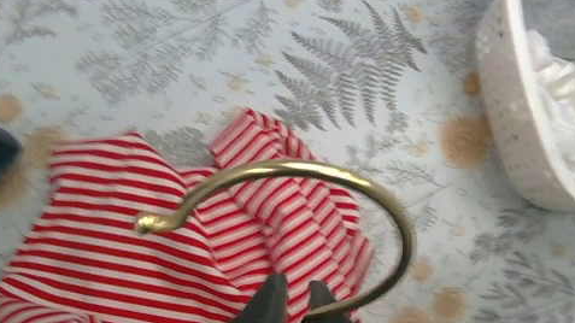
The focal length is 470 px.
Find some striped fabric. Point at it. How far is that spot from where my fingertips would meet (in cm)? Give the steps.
Where the fingertips would meet: pixel (297, 288), depth ≈ 14.9 cm
Striped fabric: pixel (92, 293), depth ≈ 30.4 cm
Ahead = object depth - fingertip depth = 30.4 - 14.9 = 15.5 cm
Right of the fingertips ≈ -13.4 cm
Down from the fingertips ≈ 2.2 cm
Distance = sqrt(ahead^2 + right^2 + down^2) = sqrt(15.5^2 + (-13.4)^2 + 2.2^2) = 20.6 cm
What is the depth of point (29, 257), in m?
0.309
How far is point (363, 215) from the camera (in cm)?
38.4
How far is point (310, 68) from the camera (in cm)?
38.8
